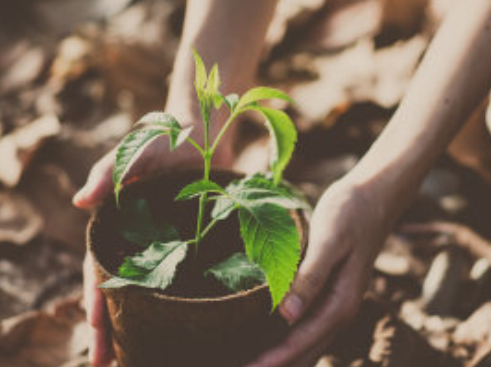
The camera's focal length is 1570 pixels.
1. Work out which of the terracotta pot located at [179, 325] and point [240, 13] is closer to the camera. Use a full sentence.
From the camera's viewpoint, the closer of the terracotta pot located at [179, 325] and point [240, 13] is the terracotta pot located at [179, 325].
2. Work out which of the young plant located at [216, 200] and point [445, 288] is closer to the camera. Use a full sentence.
From the camera's viewpoint, the closer of the young plant located at [216, 200] and point [445, 288] is the young plant located at [216, 200].
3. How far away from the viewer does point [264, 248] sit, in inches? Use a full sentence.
Point [264, 248] lies at roughly 37 in from the camera.
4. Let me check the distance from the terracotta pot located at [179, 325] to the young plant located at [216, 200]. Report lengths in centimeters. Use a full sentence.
Taking depth into account, the terracotta pot located at [179, 325] and the young plant located at [216, 200] are 8 cm apart.
